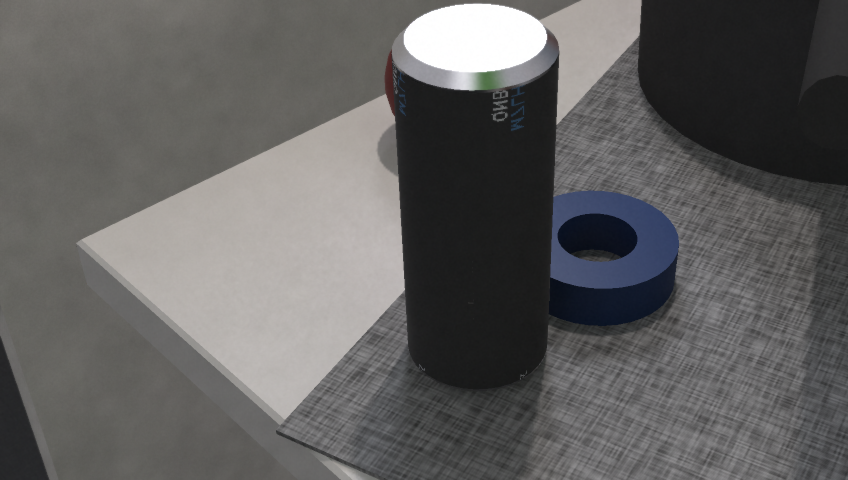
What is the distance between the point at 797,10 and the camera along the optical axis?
0.49 metres

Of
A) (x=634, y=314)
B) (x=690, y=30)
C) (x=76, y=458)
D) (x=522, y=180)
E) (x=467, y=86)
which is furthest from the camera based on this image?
(x=76, y=458)

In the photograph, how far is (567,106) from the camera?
59.6cm

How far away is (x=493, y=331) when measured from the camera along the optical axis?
412mm

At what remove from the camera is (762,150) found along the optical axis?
0.54 m

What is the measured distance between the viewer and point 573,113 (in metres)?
0.59

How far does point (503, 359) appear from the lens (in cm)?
42.1

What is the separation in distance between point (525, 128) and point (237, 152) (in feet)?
1.22

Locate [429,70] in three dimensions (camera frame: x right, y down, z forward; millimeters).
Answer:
(2, -51, 357)

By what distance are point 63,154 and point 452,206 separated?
0.32 meters

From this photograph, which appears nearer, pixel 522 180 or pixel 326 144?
pixel 522 180

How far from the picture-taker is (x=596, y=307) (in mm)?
455

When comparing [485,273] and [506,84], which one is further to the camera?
[485,273]

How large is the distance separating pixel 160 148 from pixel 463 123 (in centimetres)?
34.7

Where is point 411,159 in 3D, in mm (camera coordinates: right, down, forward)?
(-4, -26, 380)

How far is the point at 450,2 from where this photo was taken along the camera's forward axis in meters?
0.78

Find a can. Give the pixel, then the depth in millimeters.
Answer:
(476, 191), 375 millimeters

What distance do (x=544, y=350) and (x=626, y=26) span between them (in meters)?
0.28
